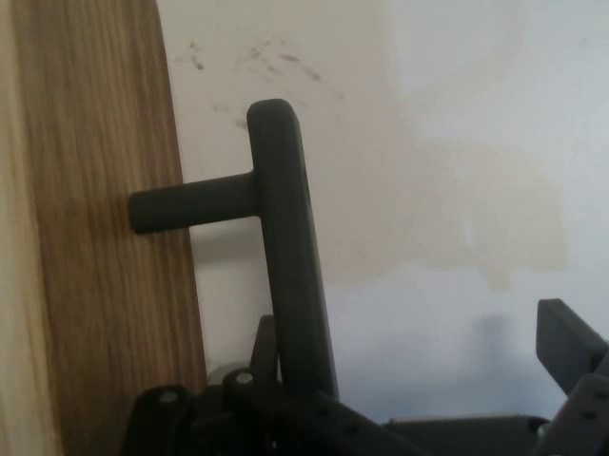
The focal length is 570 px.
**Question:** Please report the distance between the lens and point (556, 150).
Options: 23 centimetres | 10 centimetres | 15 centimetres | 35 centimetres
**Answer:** 23 centimetres

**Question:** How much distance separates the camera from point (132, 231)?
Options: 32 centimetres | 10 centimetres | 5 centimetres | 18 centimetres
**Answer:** 18 centimetres

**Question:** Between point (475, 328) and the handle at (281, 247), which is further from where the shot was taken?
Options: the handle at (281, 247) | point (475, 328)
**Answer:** point (475, 328)

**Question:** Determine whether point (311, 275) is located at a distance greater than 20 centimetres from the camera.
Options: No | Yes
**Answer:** No

